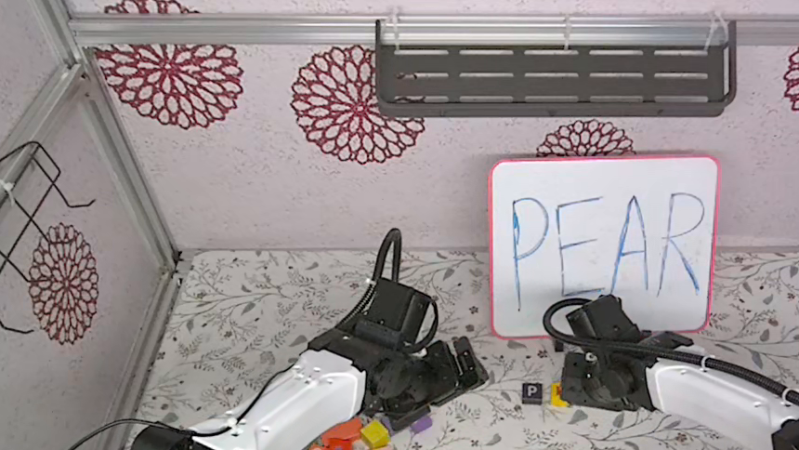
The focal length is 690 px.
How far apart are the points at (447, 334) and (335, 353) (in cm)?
47.7
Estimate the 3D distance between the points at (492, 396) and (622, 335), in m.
0.314
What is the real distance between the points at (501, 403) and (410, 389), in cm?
29.0
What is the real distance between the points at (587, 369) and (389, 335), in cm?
28.2
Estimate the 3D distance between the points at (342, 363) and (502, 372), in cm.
46.4
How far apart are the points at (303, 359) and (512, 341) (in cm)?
52.3
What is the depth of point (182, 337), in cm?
112.3
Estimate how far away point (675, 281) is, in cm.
107.9
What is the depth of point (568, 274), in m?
1.072
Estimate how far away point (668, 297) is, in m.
1.084
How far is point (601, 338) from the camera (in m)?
0.767
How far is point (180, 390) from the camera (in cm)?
105.7
